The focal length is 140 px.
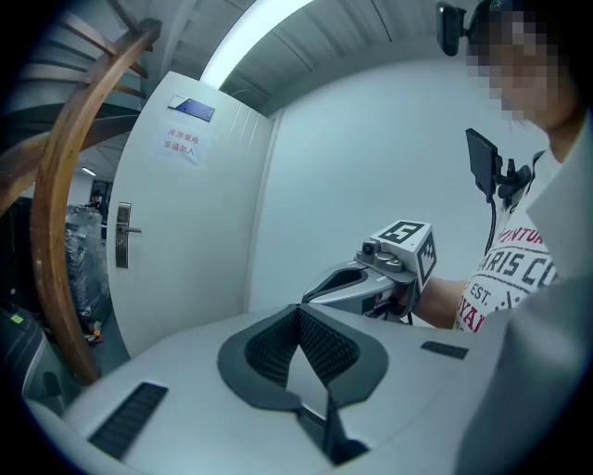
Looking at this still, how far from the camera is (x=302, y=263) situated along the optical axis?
76.4 cm

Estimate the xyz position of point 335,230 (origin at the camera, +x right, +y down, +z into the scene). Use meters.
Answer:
(0.189, -0.035, 0.664)

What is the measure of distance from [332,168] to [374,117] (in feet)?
1.23

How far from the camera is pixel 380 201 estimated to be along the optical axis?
1.797 feet

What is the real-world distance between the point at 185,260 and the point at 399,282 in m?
0.98

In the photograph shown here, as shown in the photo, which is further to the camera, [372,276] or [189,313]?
[189,313]

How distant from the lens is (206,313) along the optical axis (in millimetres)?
824

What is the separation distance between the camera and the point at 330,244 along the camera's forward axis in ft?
2.22

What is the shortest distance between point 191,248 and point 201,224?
0.527ft

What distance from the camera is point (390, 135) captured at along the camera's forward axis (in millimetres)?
509

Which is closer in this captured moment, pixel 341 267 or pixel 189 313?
pixel 341 267

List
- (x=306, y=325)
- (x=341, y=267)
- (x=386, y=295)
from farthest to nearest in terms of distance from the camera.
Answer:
(x=341, y=267)
(x=386, y=295)
(x=306, y=325)

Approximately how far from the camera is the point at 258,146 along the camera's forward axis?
944 millimetres

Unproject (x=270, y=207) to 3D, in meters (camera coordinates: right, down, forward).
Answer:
(-0.183, -0.207, 0.932)

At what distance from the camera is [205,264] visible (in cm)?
80.5

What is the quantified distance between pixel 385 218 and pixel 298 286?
0.56 metres

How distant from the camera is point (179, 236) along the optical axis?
67.7 cm

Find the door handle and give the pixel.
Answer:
(121, 234)
